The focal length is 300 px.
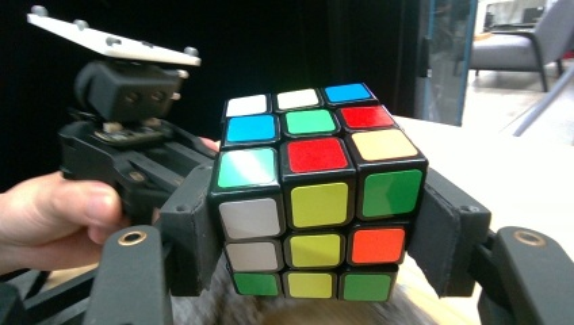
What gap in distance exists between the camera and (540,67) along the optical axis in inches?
96.37

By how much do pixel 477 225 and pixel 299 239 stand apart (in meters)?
0.04

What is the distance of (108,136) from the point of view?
0.561 feet

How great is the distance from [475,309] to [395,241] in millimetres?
181

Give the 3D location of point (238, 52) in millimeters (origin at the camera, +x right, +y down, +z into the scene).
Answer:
(-204, -475, 1268)

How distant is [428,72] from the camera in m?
1.39

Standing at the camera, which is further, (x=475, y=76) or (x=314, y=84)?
(x=475, y=76)

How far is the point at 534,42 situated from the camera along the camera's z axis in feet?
7.85

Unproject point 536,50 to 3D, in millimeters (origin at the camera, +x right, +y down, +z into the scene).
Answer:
(2061, -917, 2403)

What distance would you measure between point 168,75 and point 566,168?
17.69 inches

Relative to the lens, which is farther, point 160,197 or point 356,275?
point 160,197

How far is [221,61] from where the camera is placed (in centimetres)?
121.4

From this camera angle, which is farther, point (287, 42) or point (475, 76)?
point (475, 76)

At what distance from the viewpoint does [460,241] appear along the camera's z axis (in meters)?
0.07

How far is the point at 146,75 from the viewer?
0.18m

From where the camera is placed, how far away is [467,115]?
221.6 cm

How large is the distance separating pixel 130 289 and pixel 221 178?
36 mm
